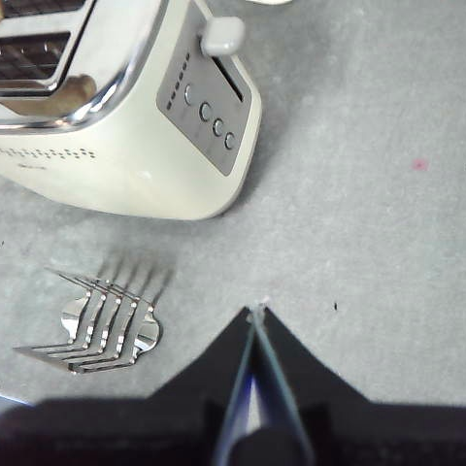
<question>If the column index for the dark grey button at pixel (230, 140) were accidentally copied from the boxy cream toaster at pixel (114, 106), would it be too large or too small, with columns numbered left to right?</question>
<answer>Too small</answer>
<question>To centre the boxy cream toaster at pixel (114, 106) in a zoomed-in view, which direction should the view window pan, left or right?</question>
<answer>Left</answer>
